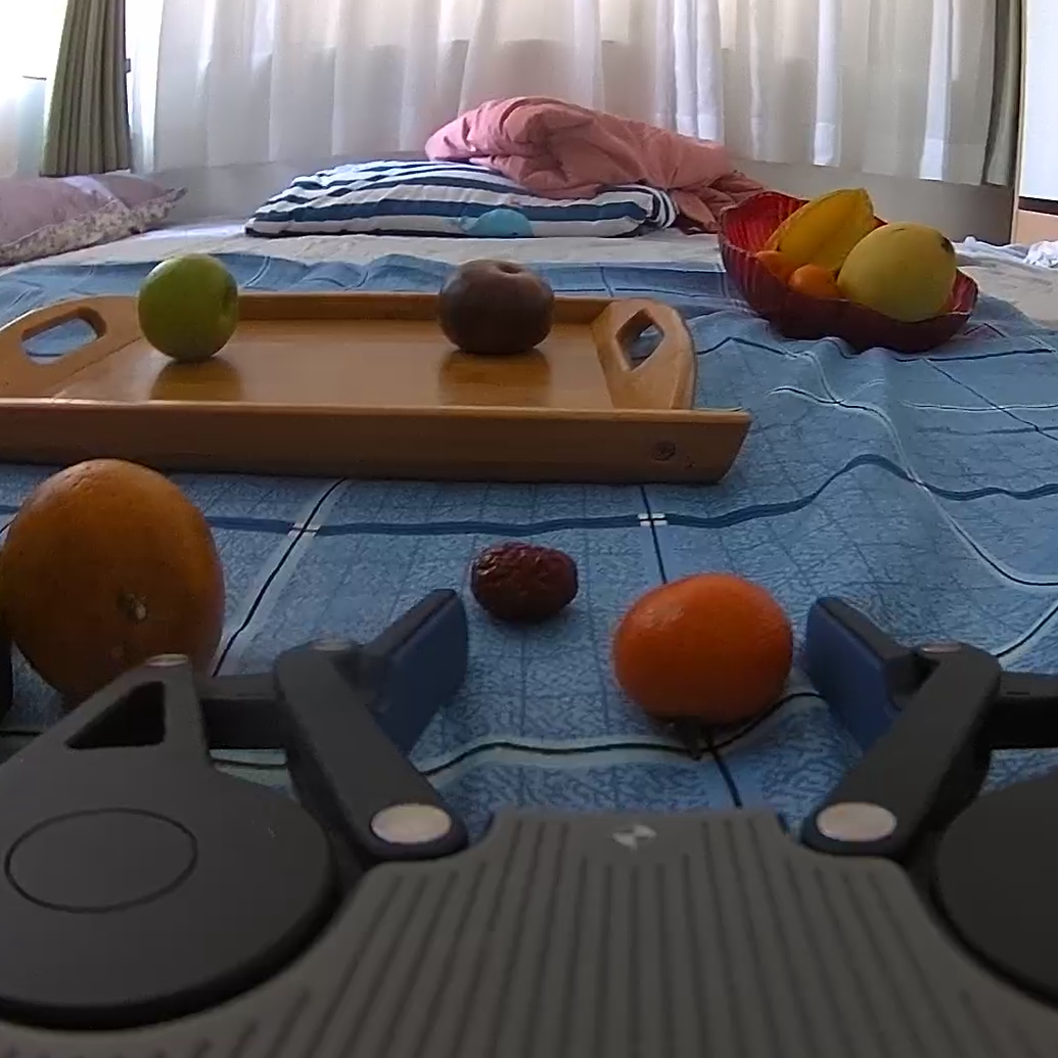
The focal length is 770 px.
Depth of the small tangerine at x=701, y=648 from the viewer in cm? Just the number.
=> 13.1
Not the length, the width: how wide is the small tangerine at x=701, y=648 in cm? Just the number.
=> 3.4
